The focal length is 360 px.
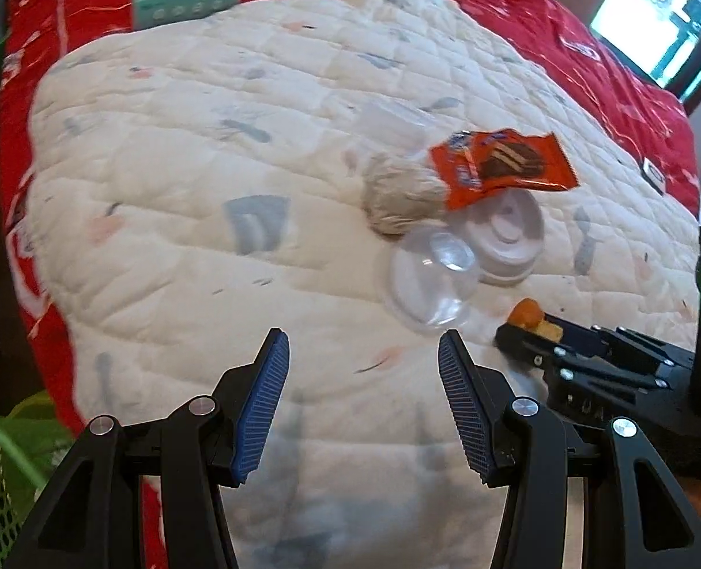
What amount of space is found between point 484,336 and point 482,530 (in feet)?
0.401

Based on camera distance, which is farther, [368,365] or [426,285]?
[426,285]

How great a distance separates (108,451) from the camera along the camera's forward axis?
5.8 cm

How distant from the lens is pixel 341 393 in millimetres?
170

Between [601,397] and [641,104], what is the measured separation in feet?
3.209

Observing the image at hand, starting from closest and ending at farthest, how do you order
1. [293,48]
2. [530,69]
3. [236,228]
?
[236,228], [293,48], [530,69]

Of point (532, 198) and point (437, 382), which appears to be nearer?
point (437, 382)

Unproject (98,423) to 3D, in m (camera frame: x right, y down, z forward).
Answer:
(-0.062, 0.036, 0.067)

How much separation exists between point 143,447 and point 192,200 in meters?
0.165

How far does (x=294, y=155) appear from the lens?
0.805ft

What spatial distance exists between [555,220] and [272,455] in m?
0.294

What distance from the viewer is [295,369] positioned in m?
0.171

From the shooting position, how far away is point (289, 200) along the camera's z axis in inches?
8.68

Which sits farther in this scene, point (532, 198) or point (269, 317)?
point (532, 198)

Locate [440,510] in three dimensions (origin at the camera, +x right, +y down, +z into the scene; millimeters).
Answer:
(45, 120, 155)

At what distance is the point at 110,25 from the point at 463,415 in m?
0.573

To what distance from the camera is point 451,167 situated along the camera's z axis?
0.766 feet

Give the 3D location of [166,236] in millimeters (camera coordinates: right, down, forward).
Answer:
(-106, -25, 184)

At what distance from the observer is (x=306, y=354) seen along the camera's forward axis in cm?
17.5

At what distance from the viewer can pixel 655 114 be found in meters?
0.621

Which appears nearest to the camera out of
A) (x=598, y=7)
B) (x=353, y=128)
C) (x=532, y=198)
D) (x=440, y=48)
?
(x=532, y=198)

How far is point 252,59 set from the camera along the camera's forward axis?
0.298 m

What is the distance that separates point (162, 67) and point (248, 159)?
0.165m
